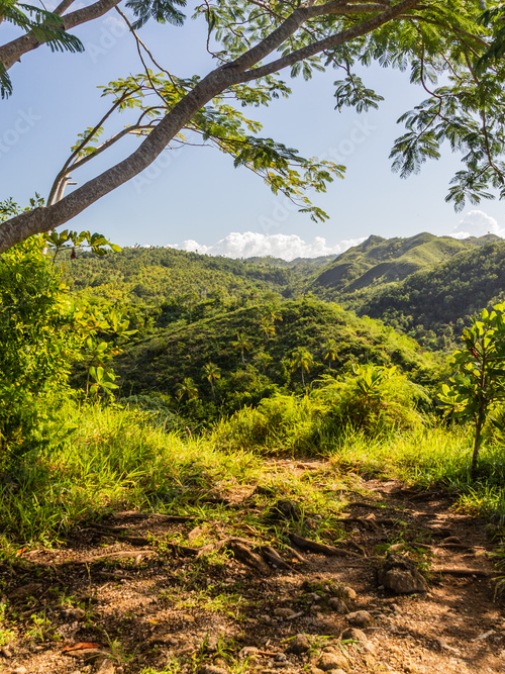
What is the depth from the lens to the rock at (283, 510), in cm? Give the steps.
Opposite edges: (268, 510), (303, 515)
Actual span parallel to the image plane ≈ 24.1 cm
Span in pixels = √((303 - 268)² + (515 - 510)²) = 35 px
Focal length ≈ 430 px
Distance from the camera = focal length · actual span / span in pixels = 430 · 24.1 / 35 = 296.1 cm
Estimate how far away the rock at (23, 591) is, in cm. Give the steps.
Opposite edges: (8, 595), (42, 586)
Actual span parallel to the image plane ≈ 17.3 cm
Span in pixels = √((42 - 8)² + (595 - 586)²) = 35 px
Distance from the camera = focal length · actual span / span in pixels = 430 · 17.3 / 35 = 212.5 cm
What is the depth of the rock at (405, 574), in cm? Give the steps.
Opposite edges: (378, 580), (425, 580)
Actual span parallel to the image plane ≈ 23.3 cm
Span in pixels = 425 - 378 = 47 px
Distance from the camera = focal length · actual span / span in pixels = 430 · 23.3 / 47 = 213.2 cm
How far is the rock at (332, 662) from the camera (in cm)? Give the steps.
Opposite edges: (316, 664), (349, 666)
Actual span parallel to the image plane ≈ 12.4 cm
Span in pixels = √((349 - 316)² + (666 - 664)²) = 33 px
Distance from the camera = focal length · actual span / span in pixels = 430 · 12.4 / 33 = 161.6 cm
